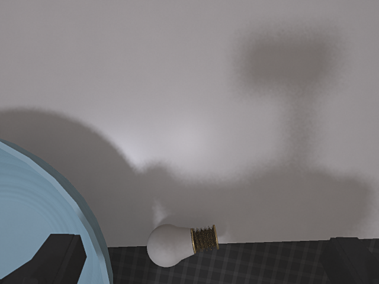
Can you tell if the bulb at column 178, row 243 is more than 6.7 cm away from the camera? yes
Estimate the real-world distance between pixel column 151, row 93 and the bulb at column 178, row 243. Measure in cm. 10.3
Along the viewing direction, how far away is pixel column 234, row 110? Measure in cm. 17.7
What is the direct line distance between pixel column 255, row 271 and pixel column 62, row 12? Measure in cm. 23.5
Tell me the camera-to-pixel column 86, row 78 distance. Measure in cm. 17.5
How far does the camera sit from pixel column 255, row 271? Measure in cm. 18.8
